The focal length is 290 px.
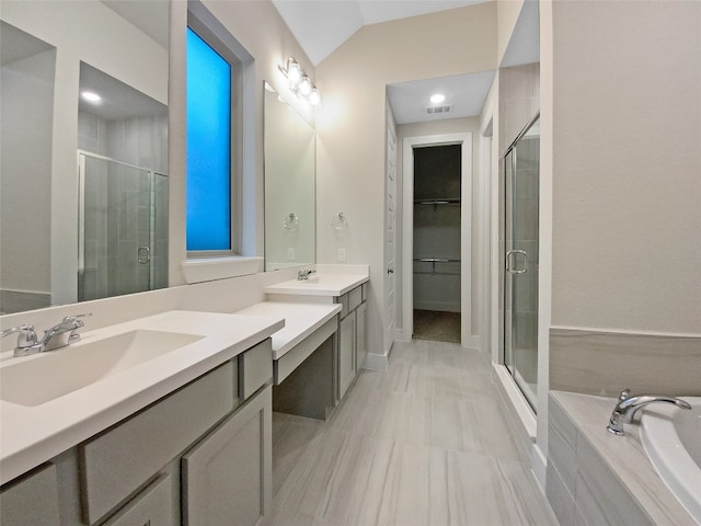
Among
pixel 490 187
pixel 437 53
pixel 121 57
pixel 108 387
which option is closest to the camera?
pixel 108 387

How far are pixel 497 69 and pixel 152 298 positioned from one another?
8.78 ft

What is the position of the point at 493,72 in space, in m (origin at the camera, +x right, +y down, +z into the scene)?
(1.10, -1.46, 2.26)

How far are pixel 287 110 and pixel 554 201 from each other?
71.4 inches

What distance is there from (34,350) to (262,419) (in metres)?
0.64

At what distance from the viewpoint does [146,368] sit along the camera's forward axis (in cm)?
65

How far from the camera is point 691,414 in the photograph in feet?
3.44

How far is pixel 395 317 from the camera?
10.6 ft

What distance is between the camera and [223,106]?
1746 mm

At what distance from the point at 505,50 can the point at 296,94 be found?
150cm

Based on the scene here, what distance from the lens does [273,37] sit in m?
1.94

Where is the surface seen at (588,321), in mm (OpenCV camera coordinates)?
(991, 244, 1227)

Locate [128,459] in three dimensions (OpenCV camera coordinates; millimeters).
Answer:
(-417, 369, 554)

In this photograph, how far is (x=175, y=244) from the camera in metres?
1.25

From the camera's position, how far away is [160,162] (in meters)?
1.18

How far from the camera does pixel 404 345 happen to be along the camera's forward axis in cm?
315

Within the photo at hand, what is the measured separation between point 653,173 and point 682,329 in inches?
24.7

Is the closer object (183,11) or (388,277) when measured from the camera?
(183,11)

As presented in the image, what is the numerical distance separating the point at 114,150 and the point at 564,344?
188cm

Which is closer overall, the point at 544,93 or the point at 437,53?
the point at 544,93

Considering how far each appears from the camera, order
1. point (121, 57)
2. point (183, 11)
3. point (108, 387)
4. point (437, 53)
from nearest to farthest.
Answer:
point (108, 387) < point (121, 57) < point (183, 11) < point (437, 53)

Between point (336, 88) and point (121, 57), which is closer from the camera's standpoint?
point (121, 57)

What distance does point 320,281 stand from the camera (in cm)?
226
